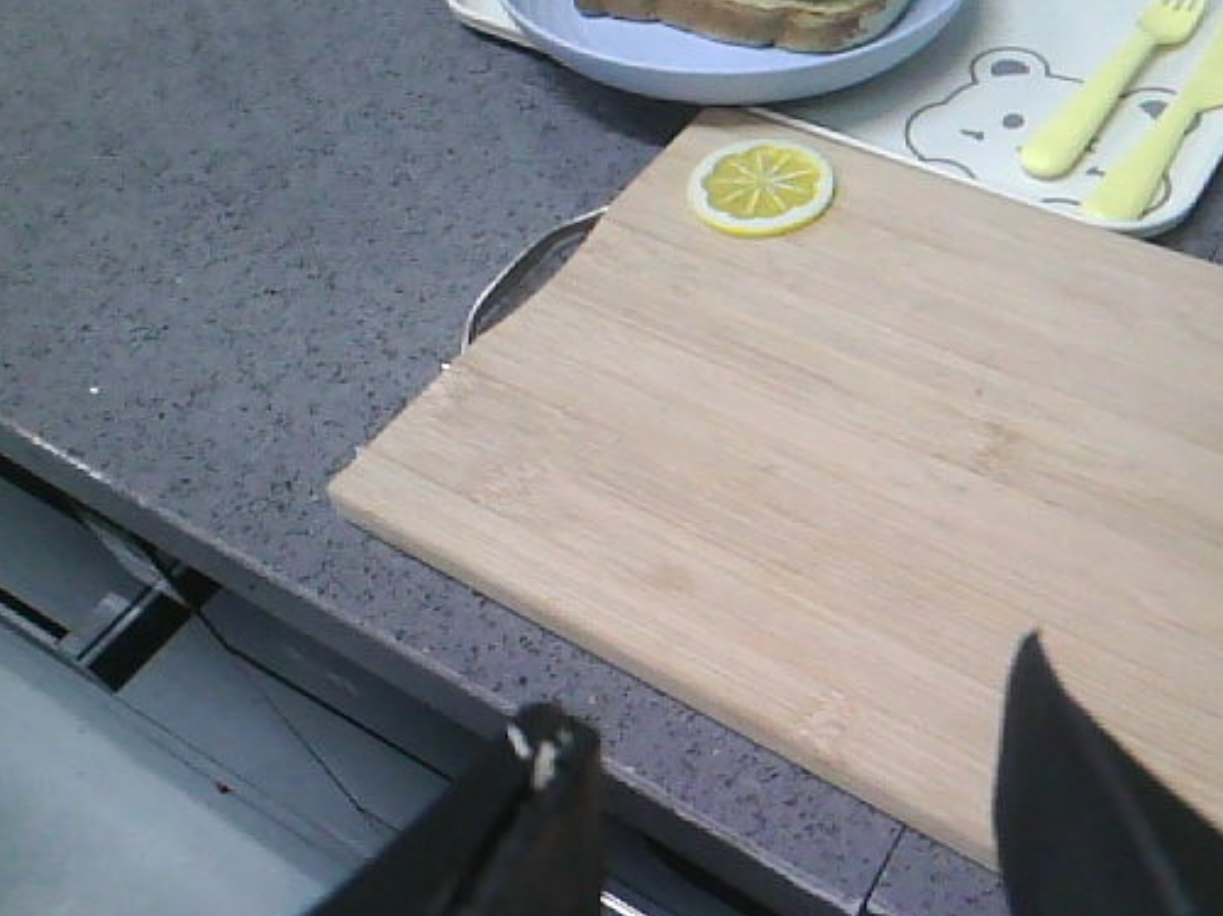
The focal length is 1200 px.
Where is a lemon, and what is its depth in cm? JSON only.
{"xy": [760, 186], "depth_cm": 47.4}
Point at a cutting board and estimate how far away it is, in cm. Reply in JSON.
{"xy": [799, 470], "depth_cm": 39.1}
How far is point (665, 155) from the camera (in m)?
0.49
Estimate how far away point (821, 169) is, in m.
0.48
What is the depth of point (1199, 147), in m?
0.50
